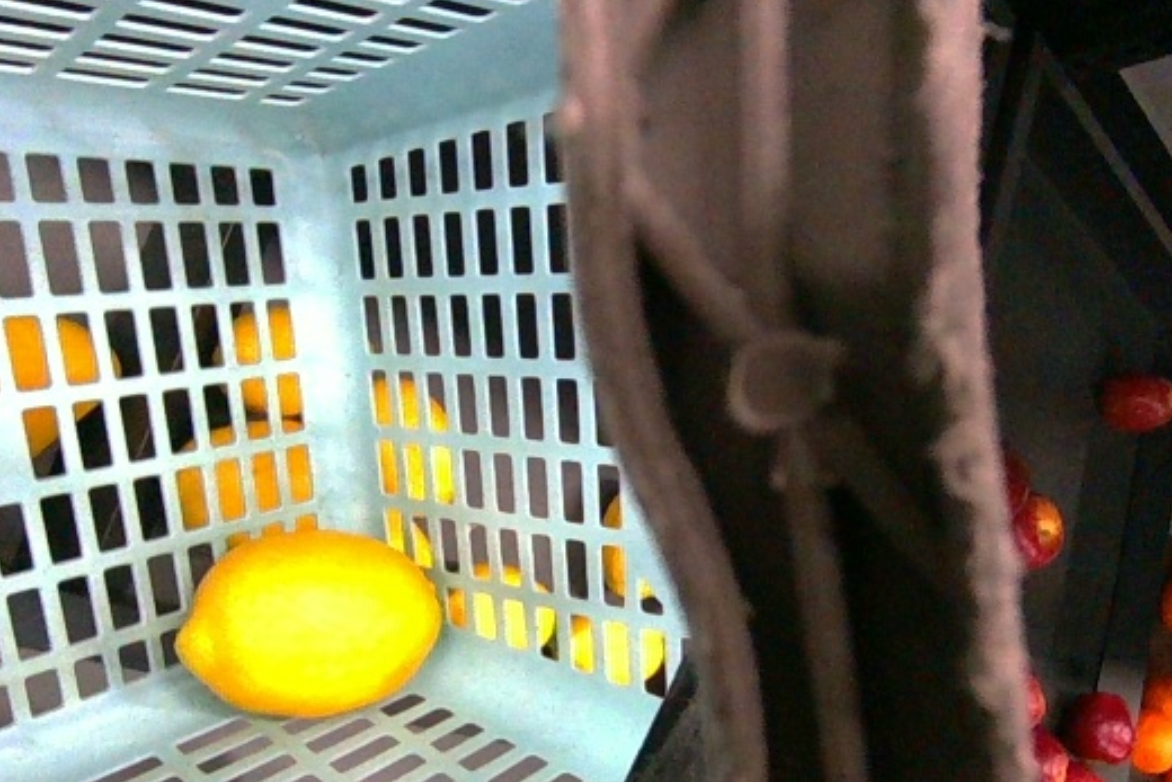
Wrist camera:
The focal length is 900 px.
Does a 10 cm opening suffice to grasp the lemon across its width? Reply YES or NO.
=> YES
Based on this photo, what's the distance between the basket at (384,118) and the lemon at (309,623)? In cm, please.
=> 16.6 cm
